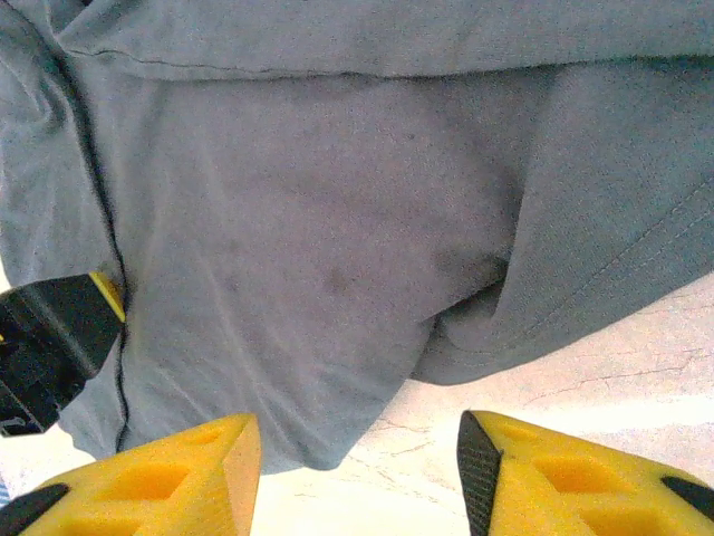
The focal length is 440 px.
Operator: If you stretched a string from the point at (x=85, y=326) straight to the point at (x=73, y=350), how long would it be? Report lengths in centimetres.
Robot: 1.4cm
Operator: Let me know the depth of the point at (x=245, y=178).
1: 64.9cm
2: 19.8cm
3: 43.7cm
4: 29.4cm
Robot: 2
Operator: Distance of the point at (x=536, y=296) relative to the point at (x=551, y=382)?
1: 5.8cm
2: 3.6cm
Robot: 2
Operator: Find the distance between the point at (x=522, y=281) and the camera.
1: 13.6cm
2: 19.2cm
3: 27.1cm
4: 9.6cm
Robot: 1
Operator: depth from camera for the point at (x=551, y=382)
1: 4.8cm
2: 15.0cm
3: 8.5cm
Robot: 2
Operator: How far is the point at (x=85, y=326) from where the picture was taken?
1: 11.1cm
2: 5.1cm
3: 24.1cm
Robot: 3
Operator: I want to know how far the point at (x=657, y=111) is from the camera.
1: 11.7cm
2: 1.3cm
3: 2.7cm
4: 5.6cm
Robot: 1
